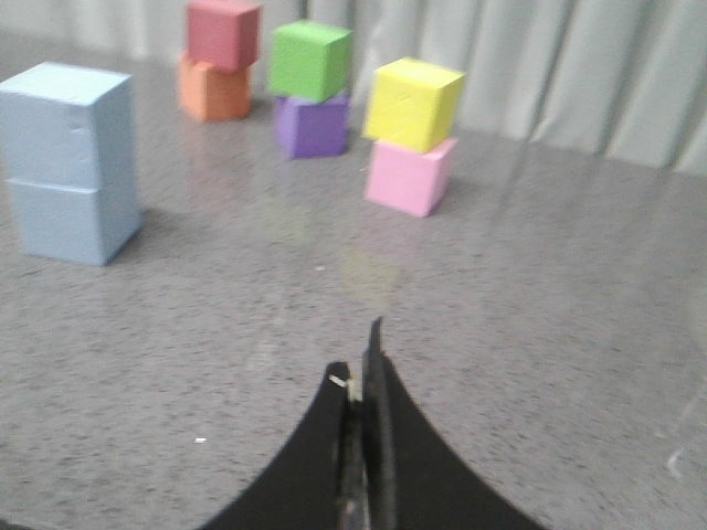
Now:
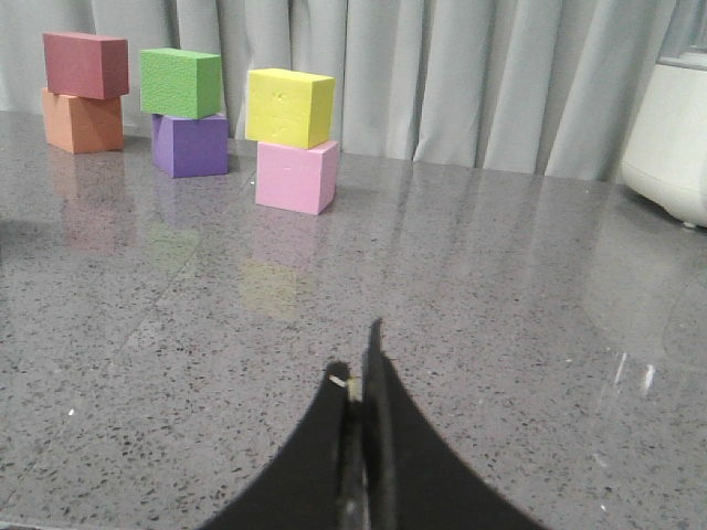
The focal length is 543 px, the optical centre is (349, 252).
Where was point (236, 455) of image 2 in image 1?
hidden
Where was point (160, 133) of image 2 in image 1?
[283, 112]
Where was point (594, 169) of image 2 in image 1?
out of view
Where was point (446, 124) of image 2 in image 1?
[576, 105]
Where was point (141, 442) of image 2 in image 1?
hidden
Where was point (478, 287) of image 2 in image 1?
[579, 331]
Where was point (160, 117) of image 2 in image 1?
[285, 99]
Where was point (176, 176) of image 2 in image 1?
[294, 158]
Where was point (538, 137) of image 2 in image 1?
[680, 129]
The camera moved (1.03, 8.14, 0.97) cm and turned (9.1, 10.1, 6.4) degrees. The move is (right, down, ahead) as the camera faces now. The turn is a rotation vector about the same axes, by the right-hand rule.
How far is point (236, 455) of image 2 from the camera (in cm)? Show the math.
Same point in image 1: hidden, so can't triangulate
Estimated depth ≈ 22.5 cm
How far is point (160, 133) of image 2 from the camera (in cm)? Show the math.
Same point in image 1: (283, 112)
Lens distortion: small
Corrected for the turn = (283, 112) rotated by (-9.1, -10.1, -6.4) degrees = (175, 211)
Shift in y = 211 - 133 = 78 px
Pixels from centre = 211 - 252 = -41 px
Depth = (focal length × move down - pixels from centre × move ahead) / shift = (543 × 8.14 - (-41) × 0.97) / 78 = (4420.02 - (-39.77)) / 78 = 4459.79 / 78 = 57.2 cm
